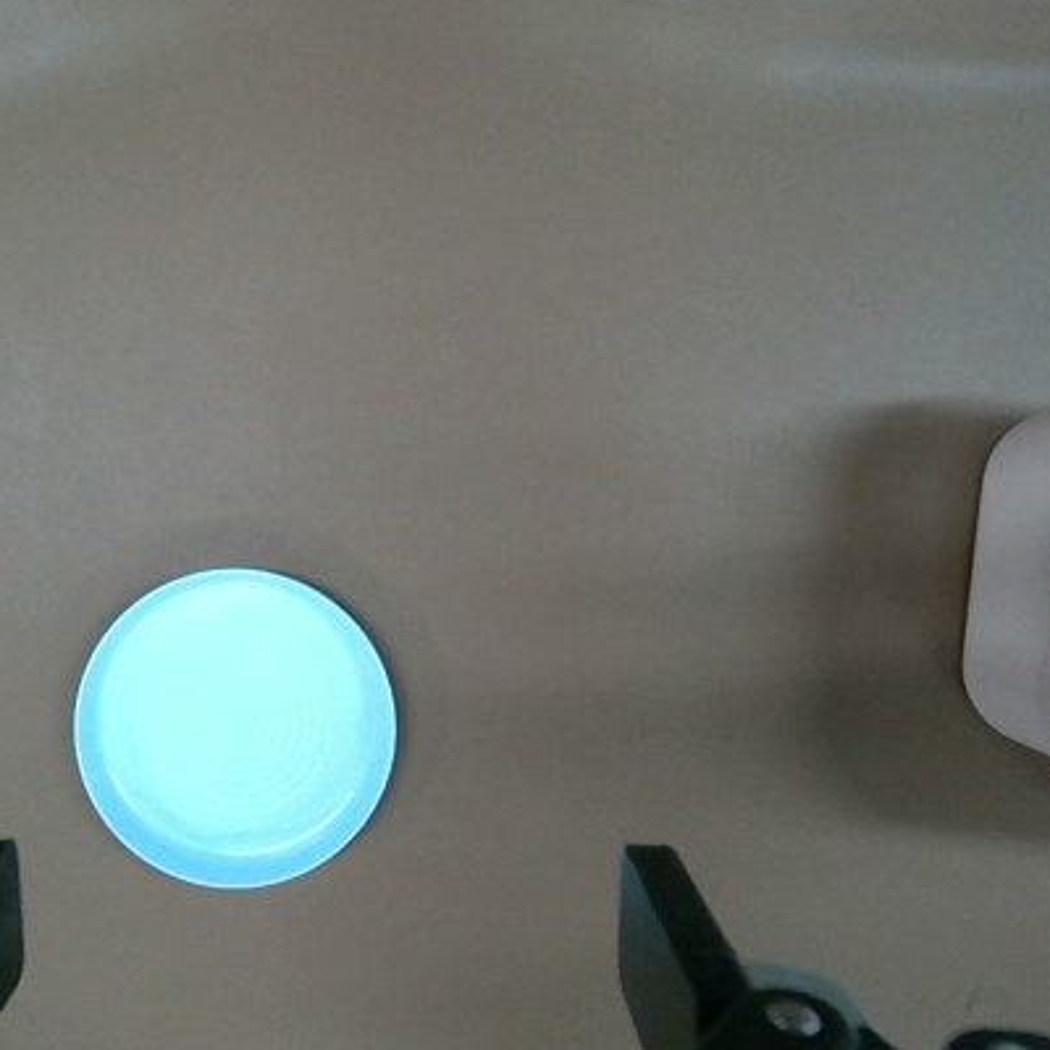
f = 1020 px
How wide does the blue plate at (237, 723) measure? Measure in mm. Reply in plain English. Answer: It measures about 188 millimeters.
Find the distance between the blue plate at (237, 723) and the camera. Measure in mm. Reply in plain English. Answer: Roughly 602 millimeters.
